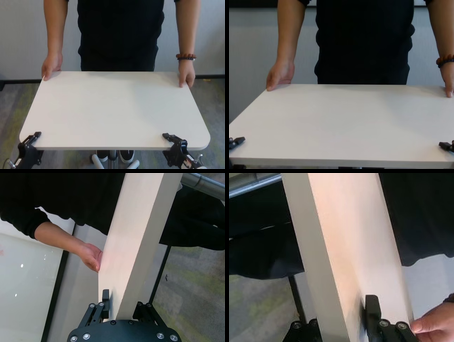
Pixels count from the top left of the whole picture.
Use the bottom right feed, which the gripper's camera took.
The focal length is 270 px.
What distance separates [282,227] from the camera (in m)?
0.746

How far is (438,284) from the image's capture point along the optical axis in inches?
54.39

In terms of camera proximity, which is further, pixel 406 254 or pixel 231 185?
pixel 406 254

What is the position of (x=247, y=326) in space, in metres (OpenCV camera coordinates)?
(-0.423, 0.309, 1.216)

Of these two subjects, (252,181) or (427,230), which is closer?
(252,181)

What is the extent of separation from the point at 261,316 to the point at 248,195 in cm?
75.1

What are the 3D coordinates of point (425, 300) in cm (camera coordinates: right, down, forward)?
(43.1, 21.5, 141.7)

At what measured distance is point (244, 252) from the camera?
0.780m

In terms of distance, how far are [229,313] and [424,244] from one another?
2.930 ft

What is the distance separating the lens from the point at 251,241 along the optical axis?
30.51 inches

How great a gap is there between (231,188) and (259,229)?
1.386 feet

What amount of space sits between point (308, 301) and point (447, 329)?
1.257m

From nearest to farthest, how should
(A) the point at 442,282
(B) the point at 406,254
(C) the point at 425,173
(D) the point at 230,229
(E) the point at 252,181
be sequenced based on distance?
(E) the point at 252,181 < (C) the point at 425,173 < (B) the point at 406,254 < (D) the point at 230,229 < (A) the point at 442,282

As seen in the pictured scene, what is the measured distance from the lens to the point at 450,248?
0.563 m

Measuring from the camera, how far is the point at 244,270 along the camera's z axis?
806 millimetres

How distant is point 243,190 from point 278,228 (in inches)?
15.01

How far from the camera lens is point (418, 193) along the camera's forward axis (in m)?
0.512

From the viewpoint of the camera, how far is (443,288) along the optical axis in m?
1.378

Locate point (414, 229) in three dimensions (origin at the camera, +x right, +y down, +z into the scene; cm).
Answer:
(14.9, -5.8, 55.2)

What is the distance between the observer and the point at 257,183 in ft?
1.182

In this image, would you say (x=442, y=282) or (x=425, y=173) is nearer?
(x=425, y=173)

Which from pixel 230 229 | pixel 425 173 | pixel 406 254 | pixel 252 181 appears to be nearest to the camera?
pixel 252 181

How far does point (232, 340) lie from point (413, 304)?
891 millimetres
